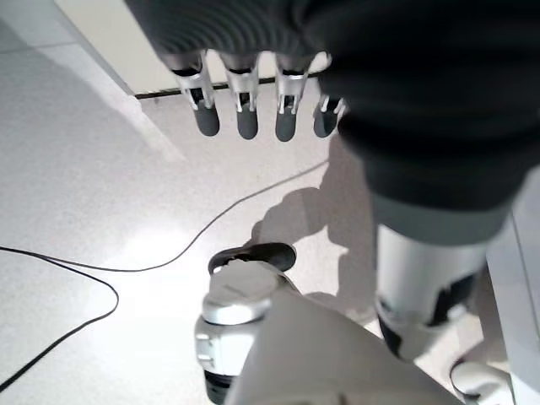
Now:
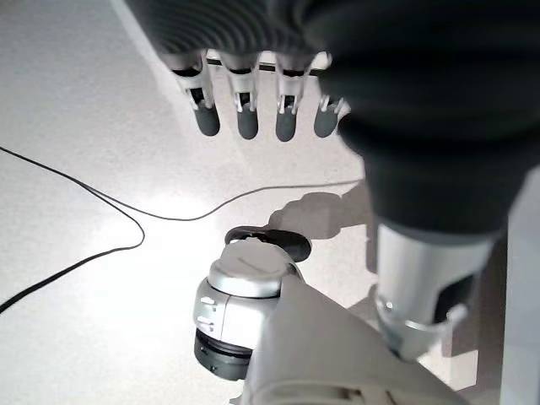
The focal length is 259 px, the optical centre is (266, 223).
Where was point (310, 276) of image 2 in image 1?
[302, 281]
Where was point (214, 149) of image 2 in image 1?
[174, 182]
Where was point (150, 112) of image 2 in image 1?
[98, 162]
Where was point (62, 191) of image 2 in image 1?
[27, 266]
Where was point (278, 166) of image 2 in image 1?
[243, 182]
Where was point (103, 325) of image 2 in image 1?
[107, 391]
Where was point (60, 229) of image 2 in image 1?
[35, 305]
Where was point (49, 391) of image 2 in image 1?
out of view
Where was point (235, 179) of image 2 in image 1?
[203, 206]
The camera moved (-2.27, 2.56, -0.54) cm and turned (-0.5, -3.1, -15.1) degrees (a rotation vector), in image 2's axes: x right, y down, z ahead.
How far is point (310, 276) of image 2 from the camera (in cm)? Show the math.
Match in image 1: (302, 281)
Lens distortion: small
Without the rotation = (302, 281) rotated by (0.5, 3.1, 15.1) degrees = (300, 288)
Shift in y = 288 - 276 = 12 px
Pixels from centre = 288 - 223 = 65 px
Depth = (focal length * move down - pixels from centre * move ahead) / shift = (259 * 2.56 - 65 * (-0.54)) / 12 = (663.04 - (-35.1)) / 12 = 698.14 / 12 = 58.2 cm
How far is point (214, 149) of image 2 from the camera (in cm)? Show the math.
Match in image 1: (174, 182)
Lens distortion: small
Without the rotation = (174, 182) rotated by (0.5, 3.1, 15.1) degrees = (203, 160)
Shift in x = 203 - 214 = -11 px
Pixels from centre = 203 - 266 = -63 px
Depth = (focal length * move right - pixels from centre * move ahead) / shift = (259 * (-2.27) - (-63) * (-0.54)) / (-11) = (-587.93 - 34.02) / (-11) = -621.95 / (-11) = 56.5 cm
